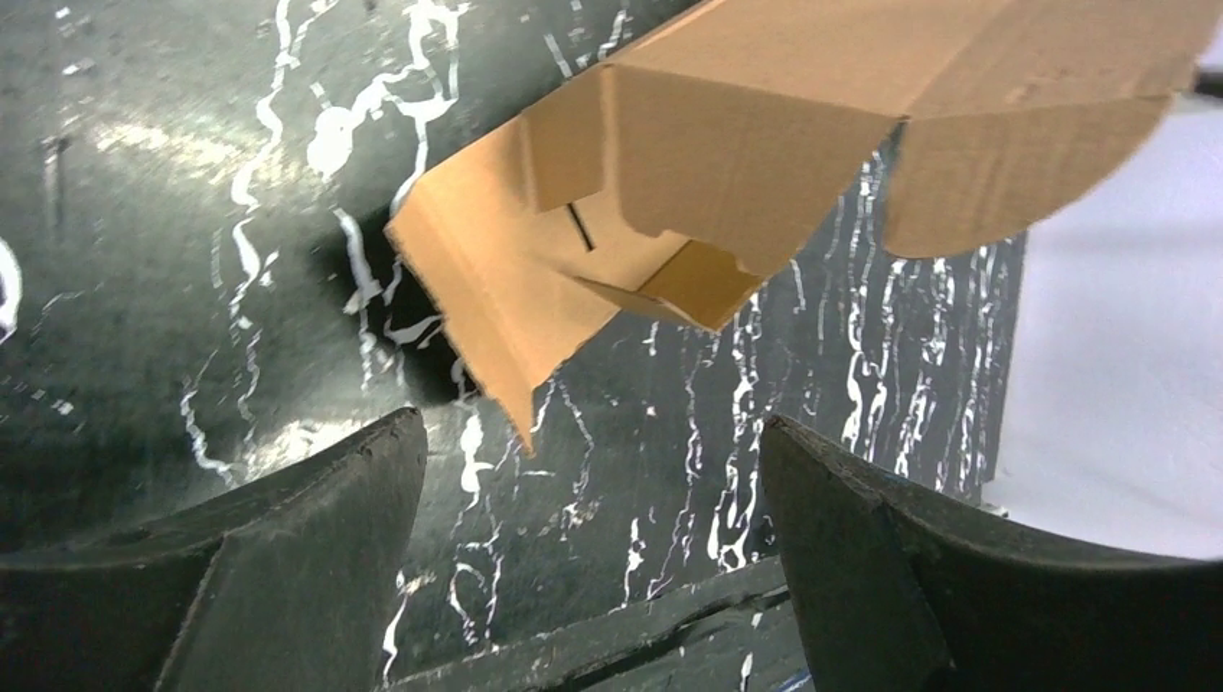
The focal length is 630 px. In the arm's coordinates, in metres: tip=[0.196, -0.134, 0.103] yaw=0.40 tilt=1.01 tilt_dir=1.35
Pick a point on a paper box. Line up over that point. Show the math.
Paper box: at (648, 193)
Spot straight below the gripper: (413, 378)
Error right in the image ≈ 0.049 m
Error up in the image ≈ 0.061 m
Image right, in the arm's axes = (cos(yaw), sin(yaw)) = (cos(0.40), sin(0.40)) = (0.921, 0.389)
Image up, in the arm's axes = (-sin(yaw), cos(yaw)) = (-0.389, 0.921)
Move = error right × image right + error up × image up = 0.049 × (0.921, 0.389) + 0.061 × (-0.389, 0.921) = (0.021, 0.075) m
New position = tip + move = (0.196, -0.134) + (0.021, 0.075) = (0.217, -0.059) m
Distance to move = √(0.021² + 0.075²) = 0.078 m
Already lined up (within 0.02 m)? 0.078 ≥ 0.02, so no
